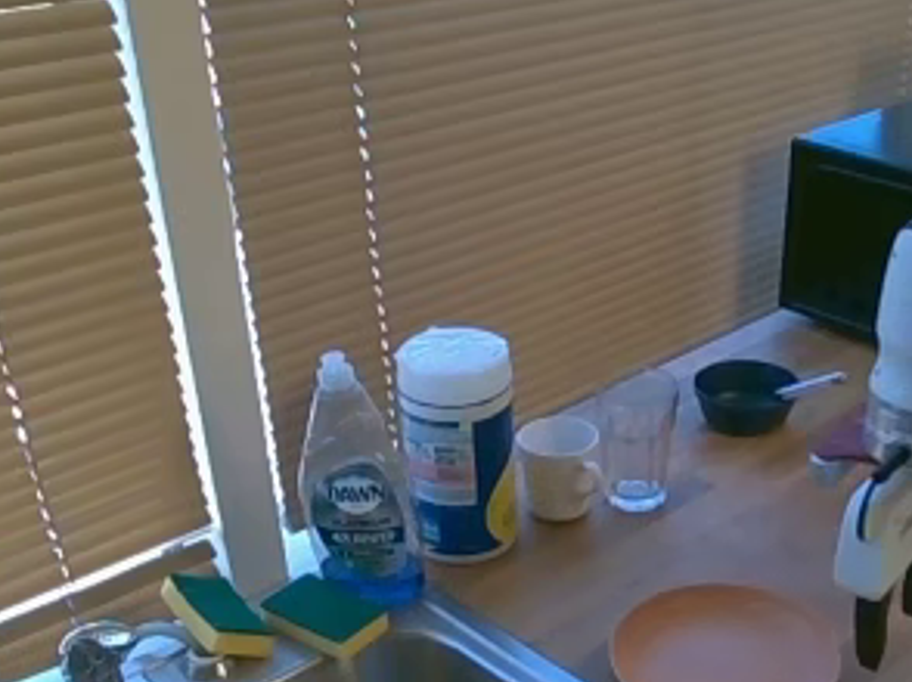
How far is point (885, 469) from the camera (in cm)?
84.9
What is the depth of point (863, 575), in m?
0.864
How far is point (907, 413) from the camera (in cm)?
85.5
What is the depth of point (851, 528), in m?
0.858
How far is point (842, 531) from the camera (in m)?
0.864
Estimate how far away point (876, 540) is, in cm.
85.0
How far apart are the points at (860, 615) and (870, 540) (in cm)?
10.4
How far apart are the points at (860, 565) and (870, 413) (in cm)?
11.0
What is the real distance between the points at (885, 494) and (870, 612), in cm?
11.7
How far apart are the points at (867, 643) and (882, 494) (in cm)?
15.1
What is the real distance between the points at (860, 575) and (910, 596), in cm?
17.4
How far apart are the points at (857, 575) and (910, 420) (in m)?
0.113
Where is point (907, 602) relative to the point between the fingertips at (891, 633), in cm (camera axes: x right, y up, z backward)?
2.0, 2.2, -2.7
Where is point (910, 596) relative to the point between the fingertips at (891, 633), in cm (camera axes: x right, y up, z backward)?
2.1, 2.8, -2.2
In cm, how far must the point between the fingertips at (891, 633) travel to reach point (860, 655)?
5.0
